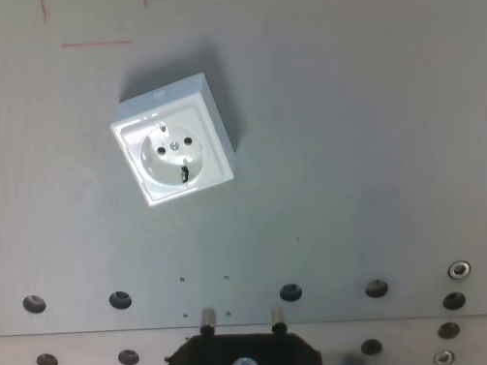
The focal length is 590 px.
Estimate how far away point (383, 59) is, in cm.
39.3
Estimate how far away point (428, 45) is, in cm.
38.9
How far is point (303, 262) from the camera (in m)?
0.47
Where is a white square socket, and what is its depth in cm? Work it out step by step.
Position in the image: (169, 133)
Opposite edges: (153, 91), (192, 192)
Size in the image = √((192 − 153)² + (192 − 91)²) = 108 px
Actual size ≈ 7.2 cm
Depth = focal length × actual size ÷ size in the image = 590 × 7.2 ÷ 108 = 39.3 cm
